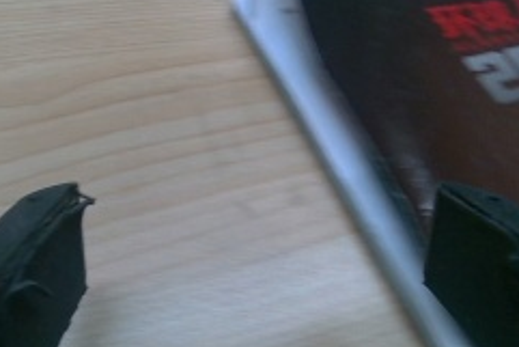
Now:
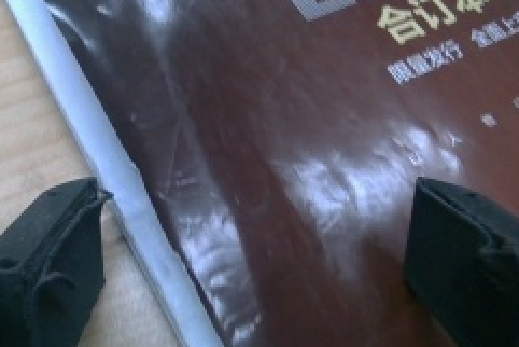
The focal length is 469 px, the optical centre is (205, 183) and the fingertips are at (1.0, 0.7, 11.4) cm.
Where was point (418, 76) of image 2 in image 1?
out of view
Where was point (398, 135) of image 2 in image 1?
out of view
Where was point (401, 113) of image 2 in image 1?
out of view
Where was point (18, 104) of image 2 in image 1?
[277, 138]
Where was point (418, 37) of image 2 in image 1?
out of view
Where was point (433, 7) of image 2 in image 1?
out of view
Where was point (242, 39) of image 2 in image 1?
[452, 112]
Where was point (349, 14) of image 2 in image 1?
out of view
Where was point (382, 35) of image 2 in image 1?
out of view
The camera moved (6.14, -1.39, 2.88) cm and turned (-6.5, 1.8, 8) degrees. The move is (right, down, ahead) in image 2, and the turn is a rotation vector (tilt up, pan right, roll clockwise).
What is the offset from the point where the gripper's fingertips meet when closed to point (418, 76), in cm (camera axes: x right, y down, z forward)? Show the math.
Same point in image 1: out of view, so can't triangulate
Estimated depth ≈ 12.2 cm
Right of the camera = (x - centre x) * depth / focal length = (418 - 205) * 12.2 / 469 = 5.5 cm
Down from the camera = (y - centre y) * depth / focal length = (76 - 183) * 12.2 / 469 = -2.8 cm
Offset = (right, down, depth) - fingertips = (5.5, -2.8, 12.2) - (1.0, 0.7, 11.4) = (4.5, -3.5, 0.8) cm
If I closed now, would that point be between the fingertips? no
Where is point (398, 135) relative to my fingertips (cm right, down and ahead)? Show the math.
Same point in image 1: out of view, so can't triangulate
Estimated depth ≈ 11.0 cm
Right of the camera = (x - centre x) * depth / focal length = (398 - 205) * 11.0 / 469 = 4.5 cm
Down from the camera = (y - centre y) * depth / focal length = (135 - 183) * 11.0 / 469 = -1.1 cm
Offset = (right, down, depth) - fingertips = (4.5, -1.1, 11.0) - (1.0, 0.7, 11.4) = (3.5, -1.8, -0.4) cm
If I closed now, would that point be between the fingertips? no
